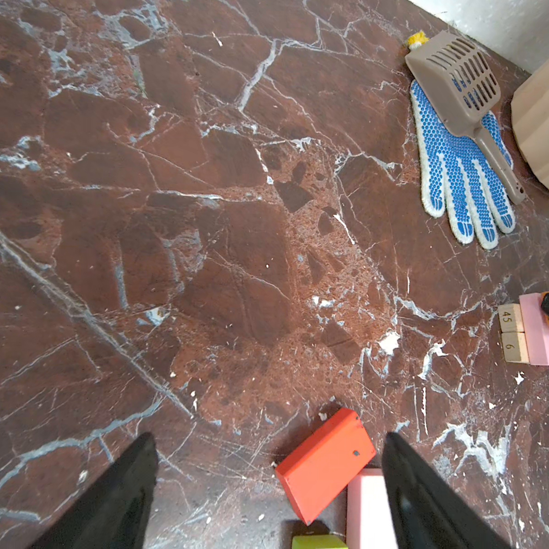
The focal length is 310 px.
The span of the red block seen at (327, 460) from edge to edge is 1.3 in.
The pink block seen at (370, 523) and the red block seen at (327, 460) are 1.8 in apart.
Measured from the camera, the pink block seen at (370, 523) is 7.3 in away.
